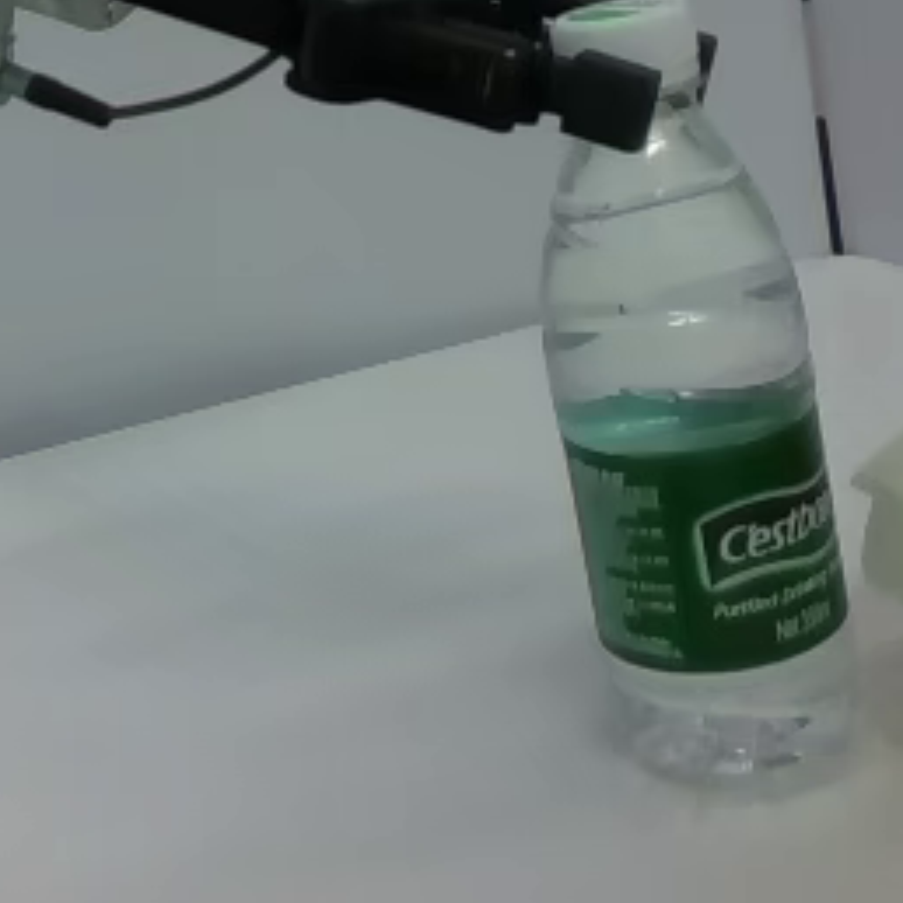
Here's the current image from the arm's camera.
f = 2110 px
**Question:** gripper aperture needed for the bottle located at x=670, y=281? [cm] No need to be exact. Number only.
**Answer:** 6

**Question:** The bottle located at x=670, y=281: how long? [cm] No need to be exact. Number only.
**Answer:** 19

